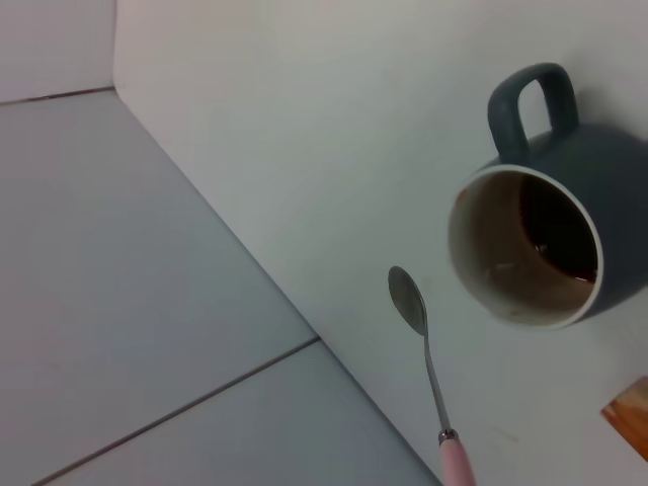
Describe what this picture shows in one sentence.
A dark mug with a little dark liquid inside and a metal spoon with a pink handle are on a white surface, with part of an orange-brown object at the right edge and tiles on the left.
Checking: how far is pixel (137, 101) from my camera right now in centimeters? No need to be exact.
69
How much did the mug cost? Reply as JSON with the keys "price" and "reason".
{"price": null, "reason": "The photo doesn't show what the mug cost."}
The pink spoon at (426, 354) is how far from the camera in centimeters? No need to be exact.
46
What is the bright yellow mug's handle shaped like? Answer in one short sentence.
The mug isn't bright yellow but dark grey-blue, and its handle is a rounded loop.
